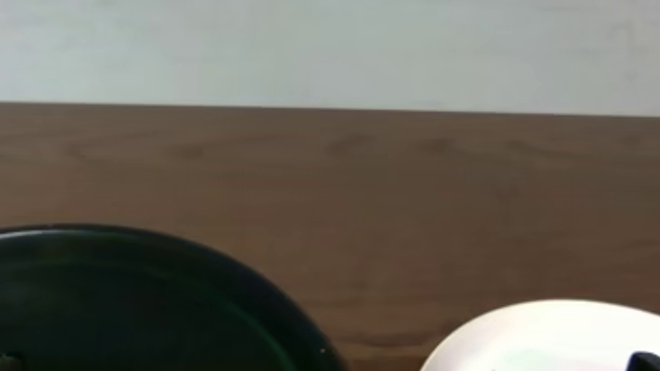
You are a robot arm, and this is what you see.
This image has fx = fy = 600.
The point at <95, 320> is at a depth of 33.7 centimetres.
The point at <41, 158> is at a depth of 50.8 centimetres.
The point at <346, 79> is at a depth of 60.1 centimetres.
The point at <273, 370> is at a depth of 30.9 centimetres.
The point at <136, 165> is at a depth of 50.3 centimetres.
